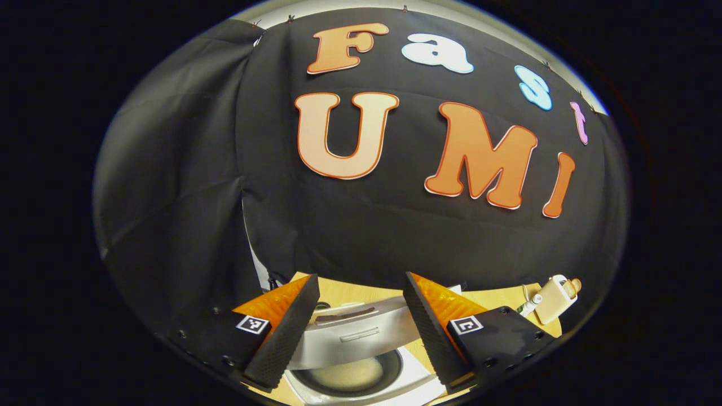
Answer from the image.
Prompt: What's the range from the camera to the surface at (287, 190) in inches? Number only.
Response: 23.1

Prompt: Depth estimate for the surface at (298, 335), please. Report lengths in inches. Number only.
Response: 3.2

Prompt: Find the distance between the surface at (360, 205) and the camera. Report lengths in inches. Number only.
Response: 20.0

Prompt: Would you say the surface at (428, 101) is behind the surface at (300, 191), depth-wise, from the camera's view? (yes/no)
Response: No

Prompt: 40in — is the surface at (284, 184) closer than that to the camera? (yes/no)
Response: Yes

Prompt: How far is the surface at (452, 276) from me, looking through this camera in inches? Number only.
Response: 22.0

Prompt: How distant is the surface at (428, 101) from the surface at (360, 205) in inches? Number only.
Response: 14.7

